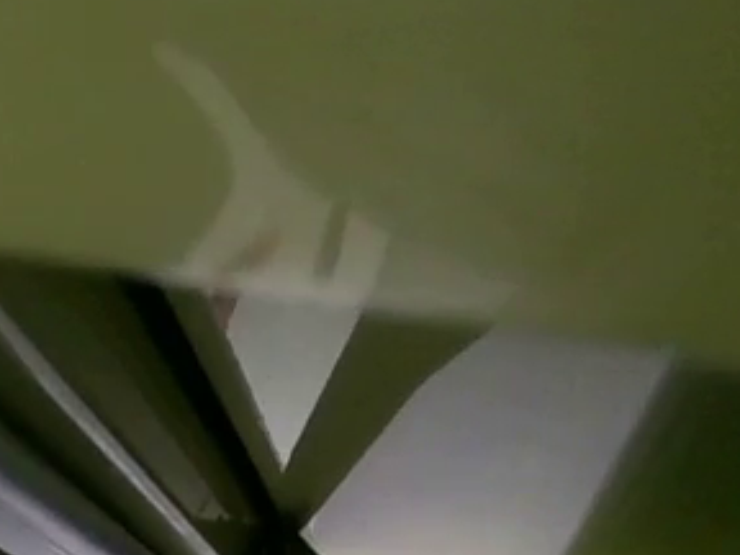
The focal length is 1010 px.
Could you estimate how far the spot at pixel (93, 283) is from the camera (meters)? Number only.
0.069
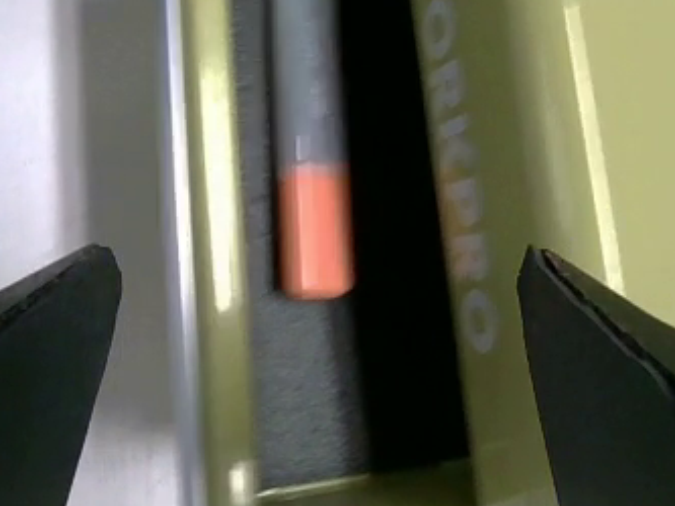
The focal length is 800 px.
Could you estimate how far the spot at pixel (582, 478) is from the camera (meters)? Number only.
0.116
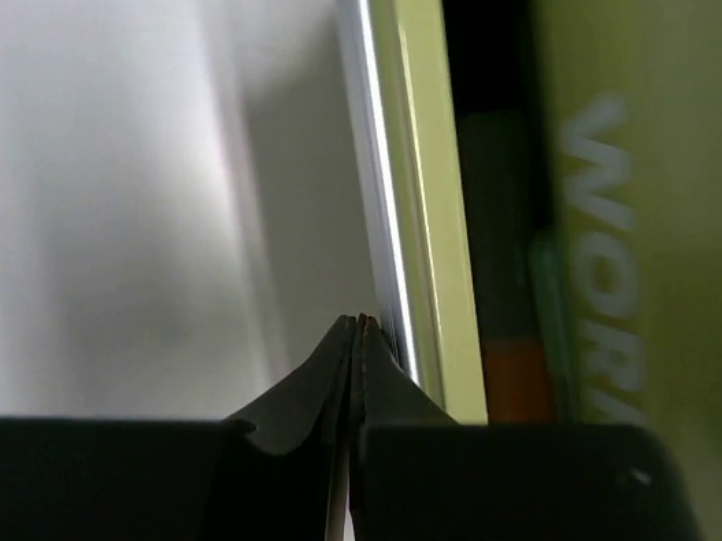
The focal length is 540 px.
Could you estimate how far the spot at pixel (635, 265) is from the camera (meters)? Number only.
0.100
